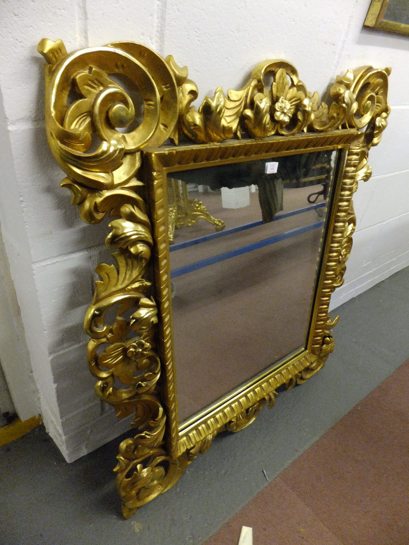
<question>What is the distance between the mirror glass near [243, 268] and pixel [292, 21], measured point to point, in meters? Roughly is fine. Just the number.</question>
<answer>0.53</answer>
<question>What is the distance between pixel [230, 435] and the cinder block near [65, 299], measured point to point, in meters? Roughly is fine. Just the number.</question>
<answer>0.60</answer>
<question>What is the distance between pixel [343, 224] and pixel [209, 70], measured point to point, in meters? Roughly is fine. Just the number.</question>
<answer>0.55</answer>
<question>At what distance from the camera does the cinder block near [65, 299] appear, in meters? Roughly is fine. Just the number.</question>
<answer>0.88</answer>
